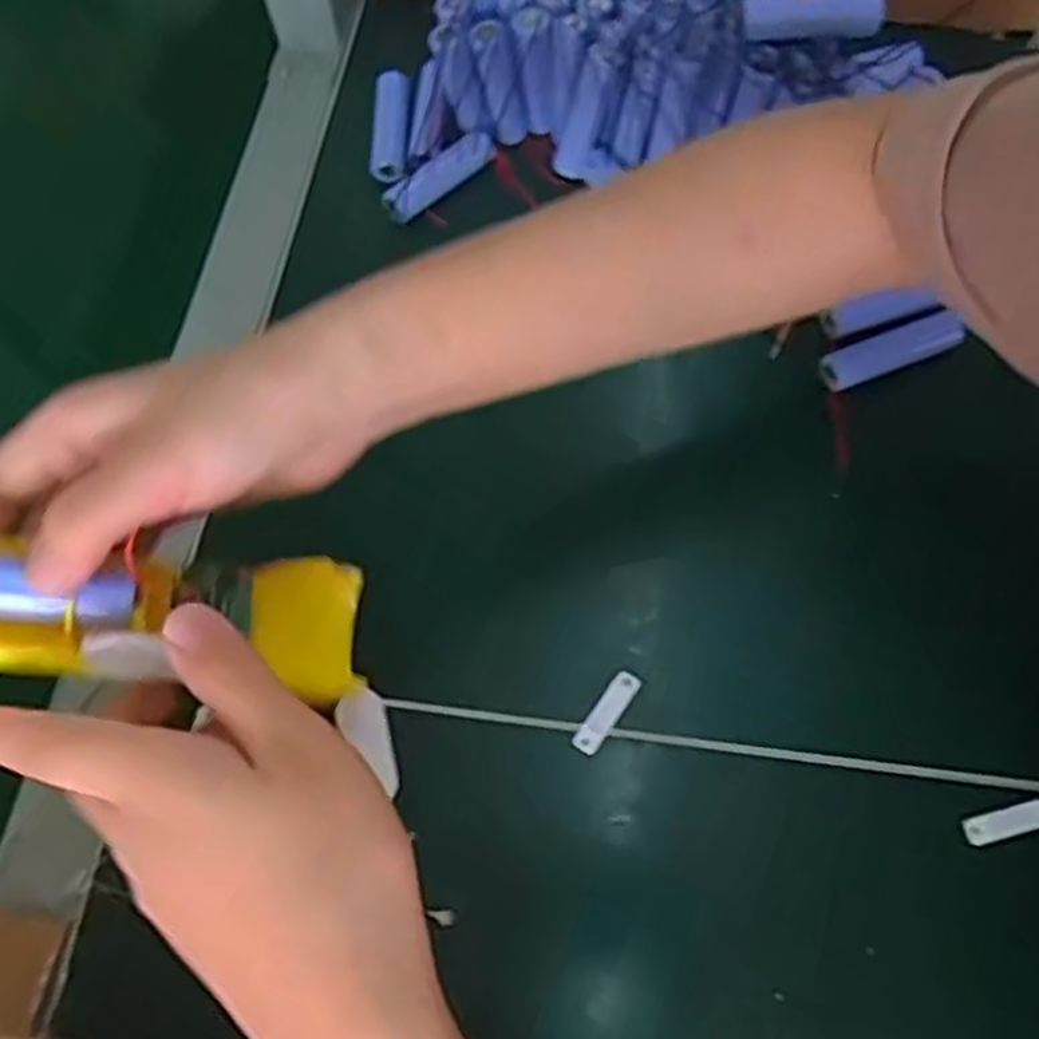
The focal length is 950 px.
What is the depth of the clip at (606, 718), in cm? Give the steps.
Opposite edges: (633, 674), (580, 751)
Actual span: about 3.8 cm
Apparent span = sqrt((633 - 580)^2 + (751 - 674)^2) = 93 px
Depth = focal length * actual span / apparent span = 950 * 3.8 / 93 = 38.8 cm
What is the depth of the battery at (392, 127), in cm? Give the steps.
Opposite edges: (394, 69), (385, 184)
Actual span: about 6.2 cm
Apparent span = sqrt((394 - 385)^2 + (184 - 69)^2) = 115 px
Depth = focal length * actual span / apparent span = 950 * 6.2 / 115 = 51.2 cm
